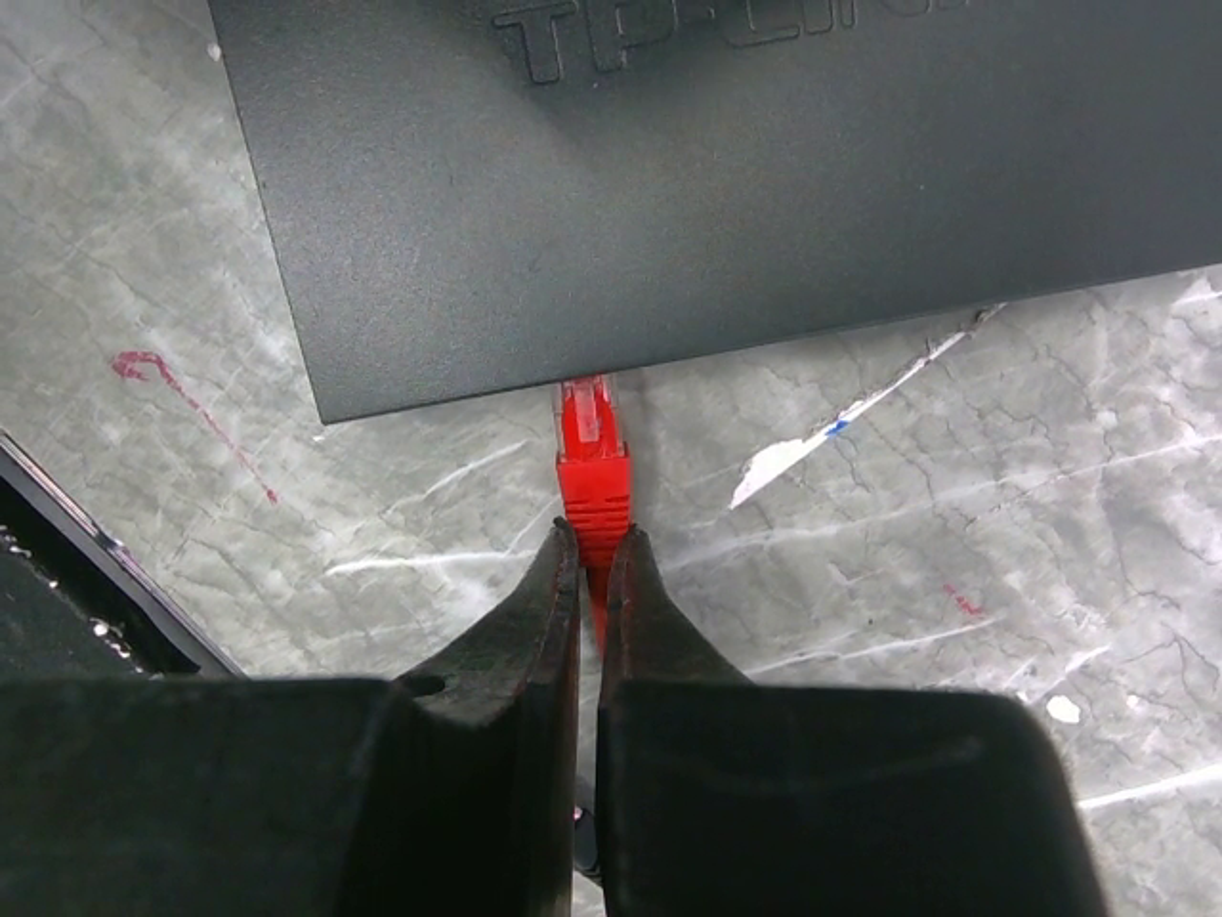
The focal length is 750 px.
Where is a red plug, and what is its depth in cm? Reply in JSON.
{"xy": [592, 459], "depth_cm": 13.4}
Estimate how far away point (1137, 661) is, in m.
0.162
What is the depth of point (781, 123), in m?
0.113
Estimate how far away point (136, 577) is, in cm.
15.3
